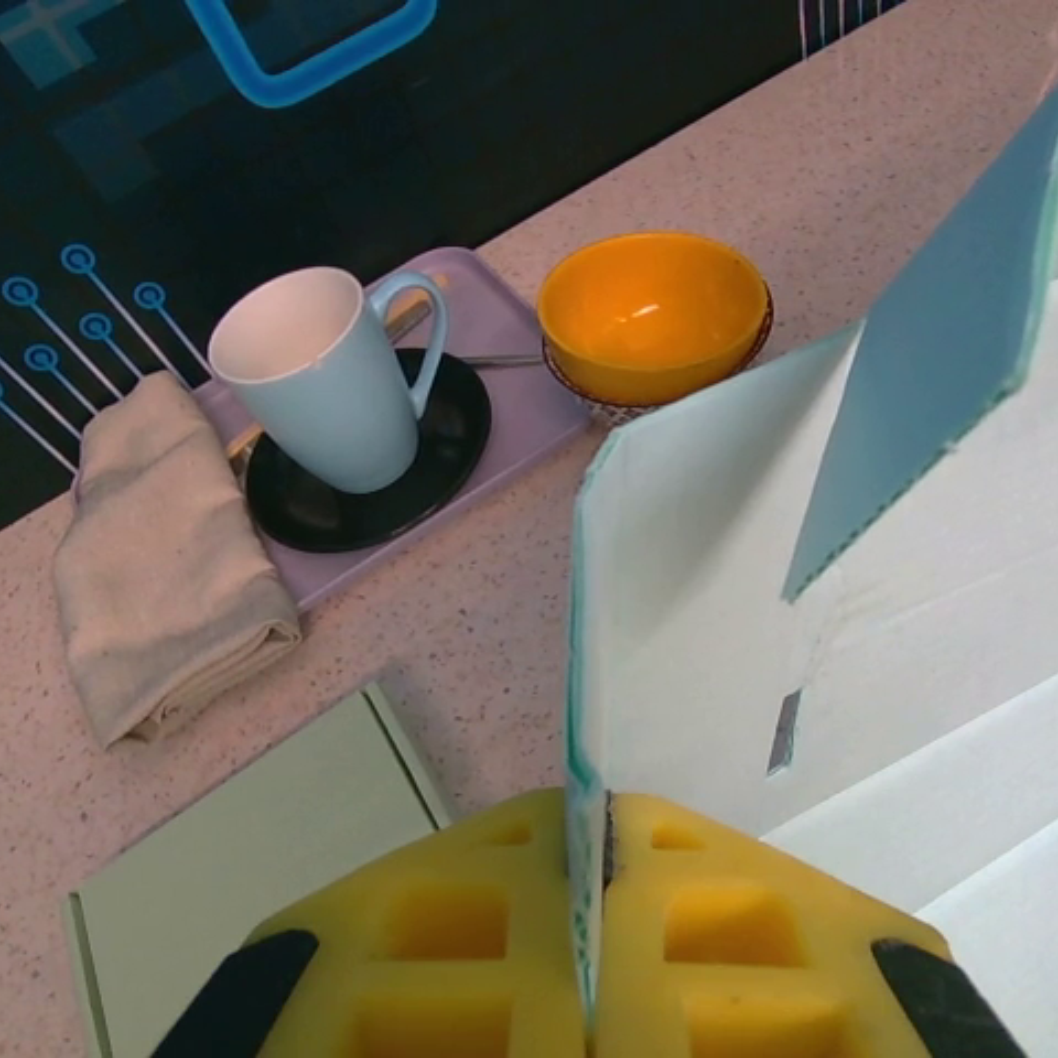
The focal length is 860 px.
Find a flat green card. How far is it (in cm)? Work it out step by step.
Position in the image: (252, 860)
Edge pixels: (80, 995), (411, 741)
Size in pixels = sqrt((411 - 80)^2 + (995 - 741)^2) = 417 px
Real size ≈ 15.4 cm
Depth = focal length * real size / size in pixels = 860 * 15.4 / 417 = 31.8 cm
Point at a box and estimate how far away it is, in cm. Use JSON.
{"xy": [979, 618], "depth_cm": 16.2}
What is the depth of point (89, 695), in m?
0.41
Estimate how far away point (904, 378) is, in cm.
7.8
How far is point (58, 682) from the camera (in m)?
0.47
